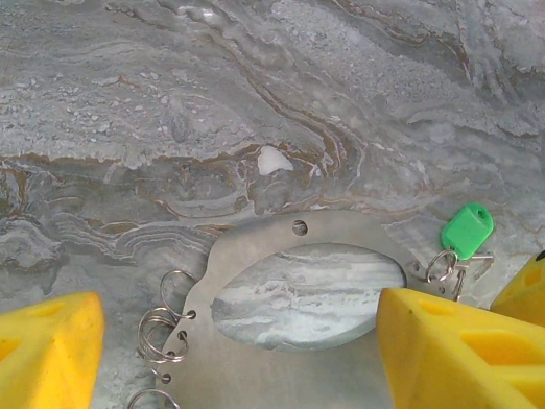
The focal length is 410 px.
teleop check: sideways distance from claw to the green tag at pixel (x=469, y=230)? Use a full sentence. Relative to the jaws, the side-to-side position of the green tag at pixel (x=469, y=230) is 14.5 cm right.
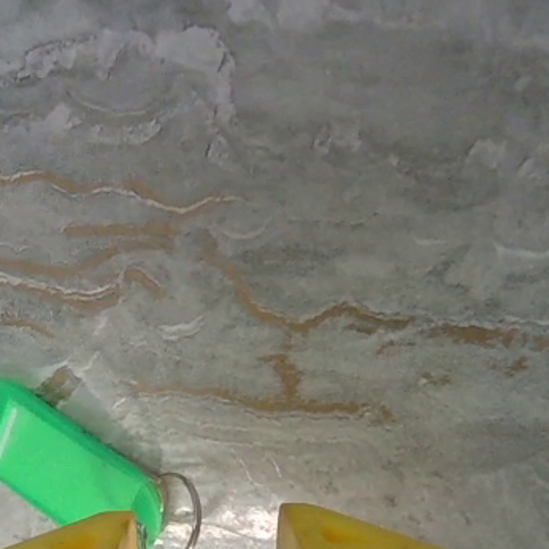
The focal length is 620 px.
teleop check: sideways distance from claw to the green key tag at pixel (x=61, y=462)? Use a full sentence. Relative to the jaws, the side-to-side position of the green key tag at pixel (x=61, y=462) is 2.8 cm left.
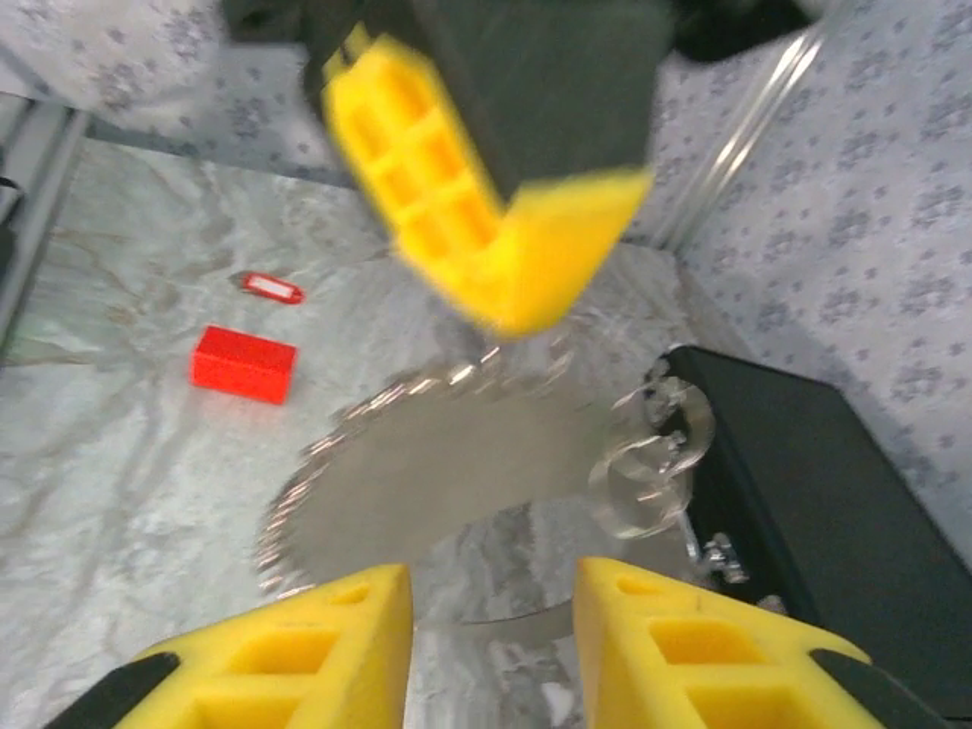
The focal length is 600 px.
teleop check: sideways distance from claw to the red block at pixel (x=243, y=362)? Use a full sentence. Relative to the jaws, the side-to-side position of the red block at pixel (x=243, y=362) is 15.4 cm left.
